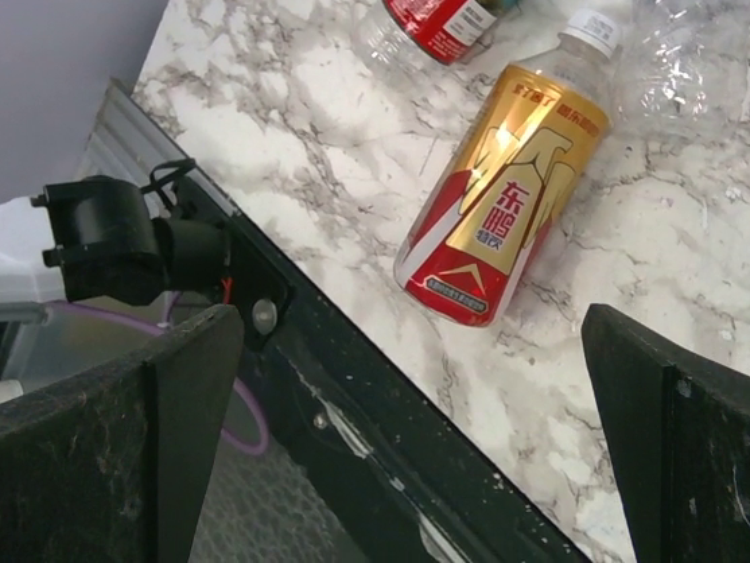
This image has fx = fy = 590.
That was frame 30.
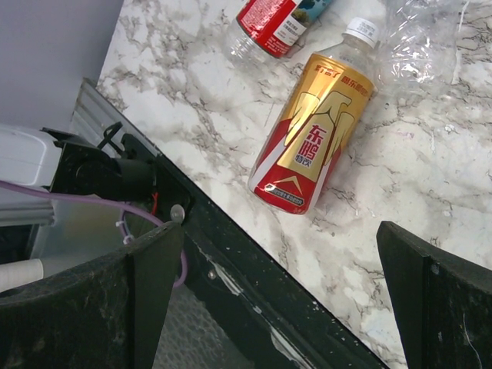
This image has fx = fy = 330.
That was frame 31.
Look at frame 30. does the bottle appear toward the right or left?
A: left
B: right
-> B
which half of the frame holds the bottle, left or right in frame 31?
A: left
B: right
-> B
